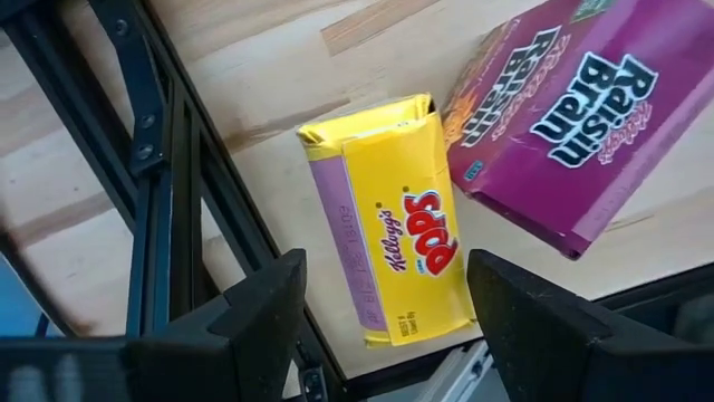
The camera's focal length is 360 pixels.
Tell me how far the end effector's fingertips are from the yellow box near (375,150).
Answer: 3.6 centimetres
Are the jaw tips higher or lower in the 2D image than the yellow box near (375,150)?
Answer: lower
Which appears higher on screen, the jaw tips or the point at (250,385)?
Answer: the jaw tips
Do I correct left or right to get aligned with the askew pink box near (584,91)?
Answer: right
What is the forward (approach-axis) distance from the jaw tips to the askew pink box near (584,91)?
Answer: 0.5 centimetres
